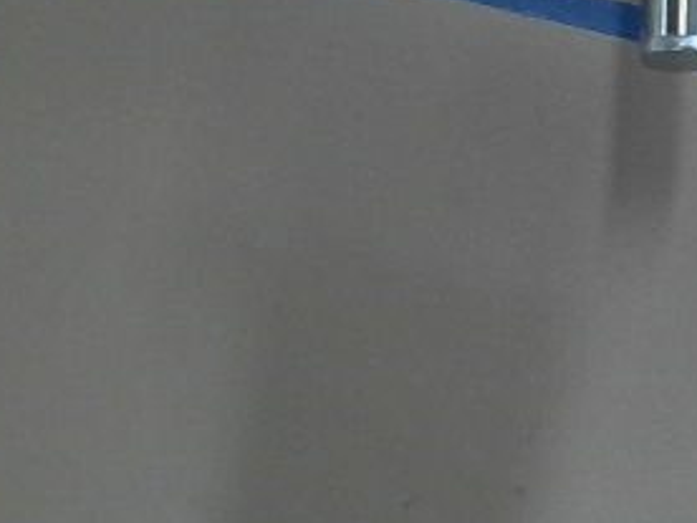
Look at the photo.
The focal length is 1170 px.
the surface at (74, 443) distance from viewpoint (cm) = 36
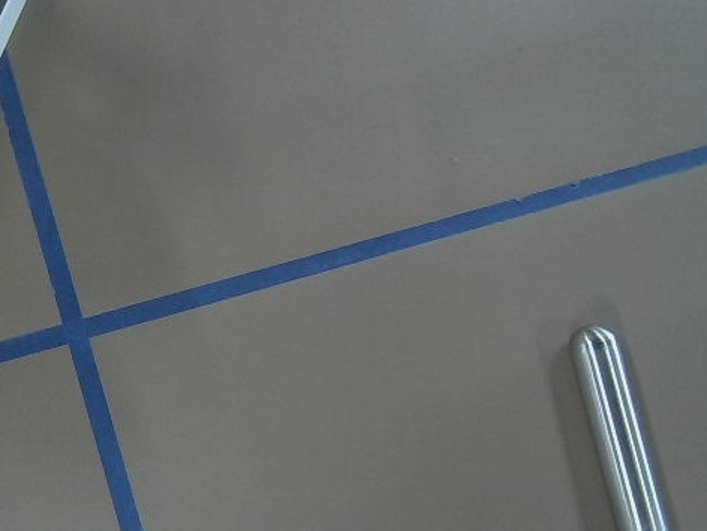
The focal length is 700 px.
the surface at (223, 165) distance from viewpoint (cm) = 35
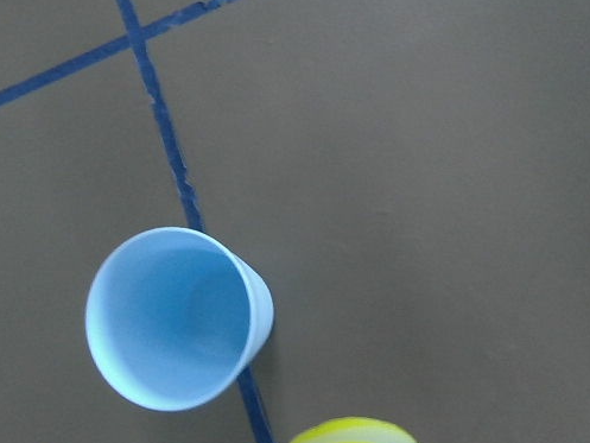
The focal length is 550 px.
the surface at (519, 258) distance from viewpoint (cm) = 29
